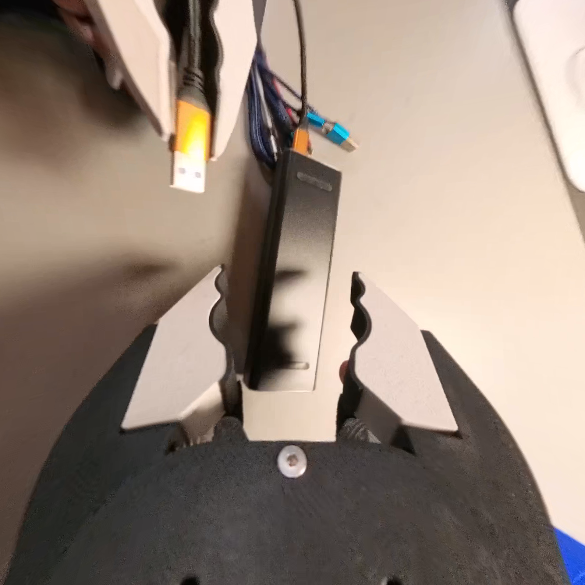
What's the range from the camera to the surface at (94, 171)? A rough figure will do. 18 centimetres
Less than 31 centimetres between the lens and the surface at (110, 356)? yes
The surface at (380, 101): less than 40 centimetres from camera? yes
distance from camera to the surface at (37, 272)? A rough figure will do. 17 centimetres
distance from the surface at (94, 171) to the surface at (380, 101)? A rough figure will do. 25 centimetres
